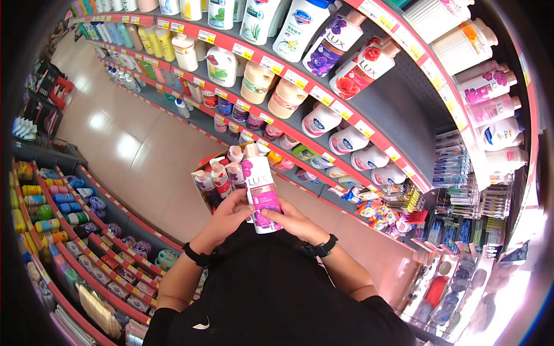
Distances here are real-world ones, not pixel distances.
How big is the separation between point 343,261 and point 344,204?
1240 millimetres

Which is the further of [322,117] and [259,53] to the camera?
[322,117]

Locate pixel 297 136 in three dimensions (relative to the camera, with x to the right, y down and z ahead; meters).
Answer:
(0.072, -0.160, 0.738)

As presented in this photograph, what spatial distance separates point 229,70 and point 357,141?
1.700ft

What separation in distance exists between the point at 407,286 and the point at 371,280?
9.172 feet

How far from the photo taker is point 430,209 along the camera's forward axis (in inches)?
44.13

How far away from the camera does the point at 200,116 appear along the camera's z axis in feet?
3.81

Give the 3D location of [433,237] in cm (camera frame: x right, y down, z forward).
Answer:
(153.8, 64.2, 119.1)

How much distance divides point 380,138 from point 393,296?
9.954 feet

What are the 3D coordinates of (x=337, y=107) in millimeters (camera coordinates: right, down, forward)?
(153, -178, 434)

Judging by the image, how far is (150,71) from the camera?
0.69 m

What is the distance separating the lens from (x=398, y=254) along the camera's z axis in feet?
5.97

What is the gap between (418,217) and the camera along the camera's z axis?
1.18m

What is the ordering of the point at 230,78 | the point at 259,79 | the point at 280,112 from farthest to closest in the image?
the point at 280,112
the point at 230,78
the point at 259,79

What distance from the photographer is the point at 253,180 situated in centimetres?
40.2

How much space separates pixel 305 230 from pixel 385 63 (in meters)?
0.40

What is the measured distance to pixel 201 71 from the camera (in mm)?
591

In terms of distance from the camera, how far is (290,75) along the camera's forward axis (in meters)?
0.40

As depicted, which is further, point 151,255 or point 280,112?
point 151,255

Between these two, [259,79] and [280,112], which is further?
[280,112]

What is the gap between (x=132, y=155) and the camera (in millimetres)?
1191

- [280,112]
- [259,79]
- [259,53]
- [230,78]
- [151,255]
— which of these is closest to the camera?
[259,53]

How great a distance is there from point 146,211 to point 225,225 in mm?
1432
